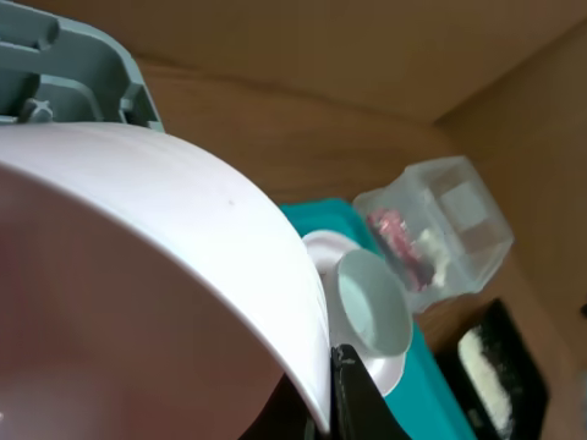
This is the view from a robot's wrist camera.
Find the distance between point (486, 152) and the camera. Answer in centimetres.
107.8 cm
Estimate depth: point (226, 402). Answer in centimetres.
12.5 cm
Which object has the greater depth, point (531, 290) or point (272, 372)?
Point (531, 290)
